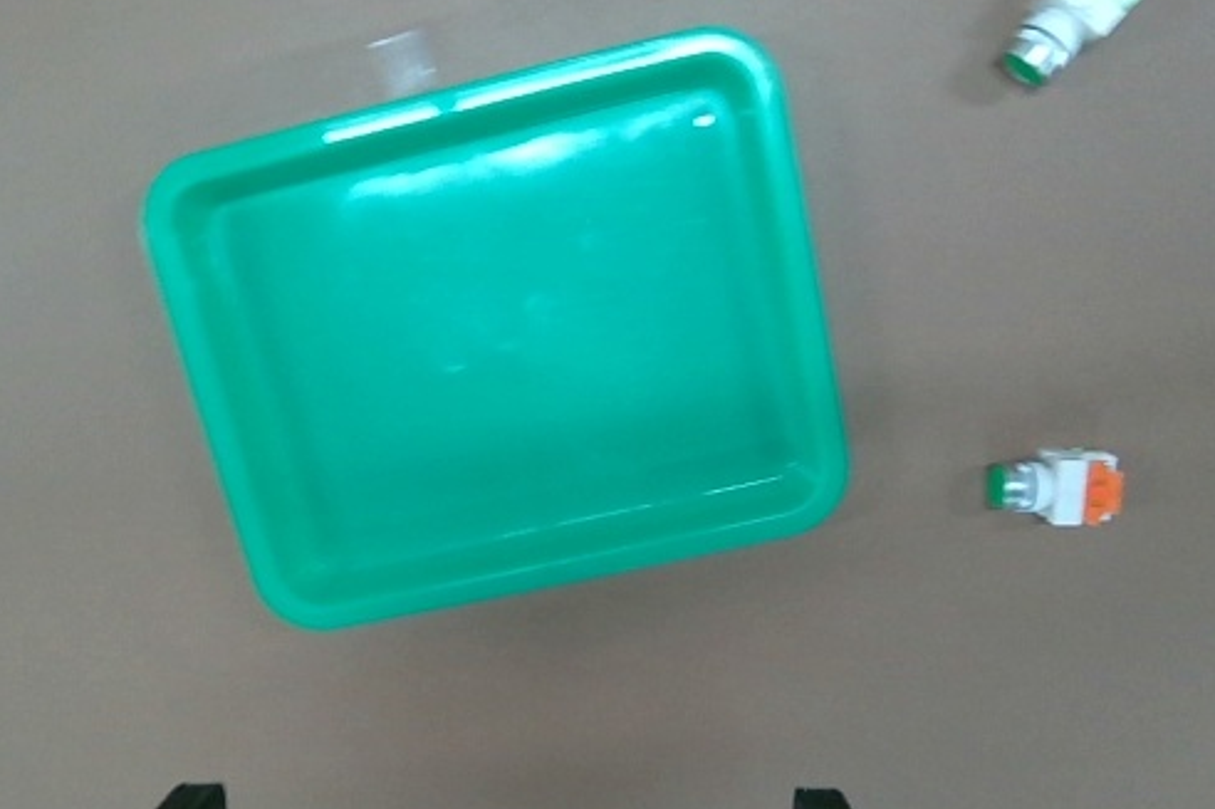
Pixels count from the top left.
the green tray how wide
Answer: 0.345 meters
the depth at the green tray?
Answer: 0.559 meters
